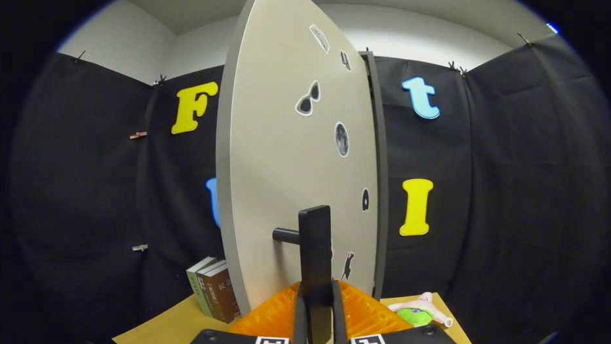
[INFO] the spot at pixel [223, 142] depth from viewpoint: 10.8cm
[INFO] distance from camera to the spot at pixel [399, 192]: 76.8cm
[INFO] depth of the spot at pixel [206, 74]: 84.3cm
[INFO] line length the spot at pixel [206, 74] to the spot at pixel [223, 142]: 100.1cm
[INFO] lens-to-spot at pixel [405, 220] distance: 75.6cm
